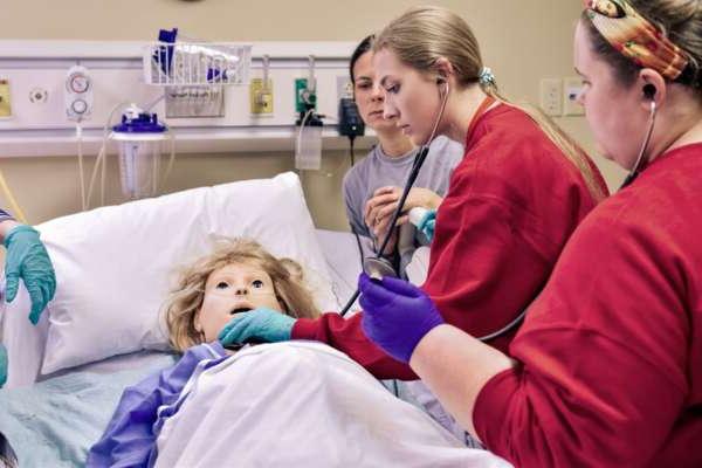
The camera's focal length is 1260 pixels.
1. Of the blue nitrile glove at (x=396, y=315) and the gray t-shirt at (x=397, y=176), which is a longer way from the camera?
The gray t-shirt, it's more distant.
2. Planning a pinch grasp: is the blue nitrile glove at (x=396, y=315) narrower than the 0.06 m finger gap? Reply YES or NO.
NO
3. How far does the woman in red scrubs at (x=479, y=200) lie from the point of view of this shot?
The depth is 1.93 m.
